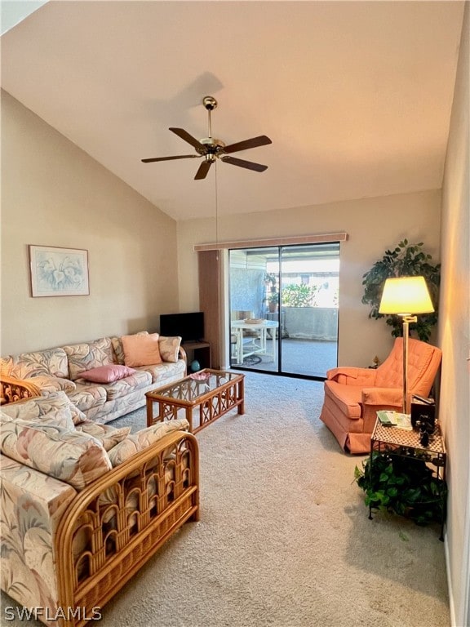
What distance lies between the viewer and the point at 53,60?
9.73 feet

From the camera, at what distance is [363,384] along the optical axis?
3330 millimetres

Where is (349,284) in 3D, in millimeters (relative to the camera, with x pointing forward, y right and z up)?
(4445, 1573, 397)

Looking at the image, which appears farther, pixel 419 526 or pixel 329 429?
pixel 329 429

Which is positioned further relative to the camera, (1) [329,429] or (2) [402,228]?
(2) [402,228]

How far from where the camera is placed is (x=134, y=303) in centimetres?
500

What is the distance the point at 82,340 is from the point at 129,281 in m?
1.13

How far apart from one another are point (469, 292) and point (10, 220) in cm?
411

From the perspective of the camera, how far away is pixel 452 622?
1.38 m

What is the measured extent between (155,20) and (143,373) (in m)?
3.31

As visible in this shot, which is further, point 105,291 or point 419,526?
point 105,291

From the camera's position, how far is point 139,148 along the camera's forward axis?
3982mm

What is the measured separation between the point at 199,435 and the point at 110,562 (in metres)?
1.76

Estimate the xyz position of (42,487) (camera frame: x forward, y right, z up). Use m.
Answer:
(1.29, -0.77, -0.69)

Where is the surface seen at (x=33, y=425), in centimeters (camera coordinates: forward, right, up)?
(156, -97, -54)

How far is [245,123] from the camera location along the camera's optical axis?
10.8 ft

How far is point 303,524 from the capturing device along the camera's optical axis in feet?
6.61

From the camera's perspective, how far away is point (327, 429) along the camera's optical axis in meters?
3.27

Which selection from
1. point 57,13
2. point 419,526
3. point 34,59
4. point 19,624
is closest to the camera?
point 19,624

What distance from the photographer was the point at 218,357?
18.1 ft

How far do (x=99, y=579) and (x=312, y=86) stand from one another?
140 inches

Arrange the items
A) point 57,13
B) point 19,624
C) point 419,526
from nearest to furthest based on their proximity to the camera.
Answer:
point 19,624, point 419,526, point 57,13

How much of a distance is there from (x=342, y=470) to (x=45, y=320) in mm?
3546
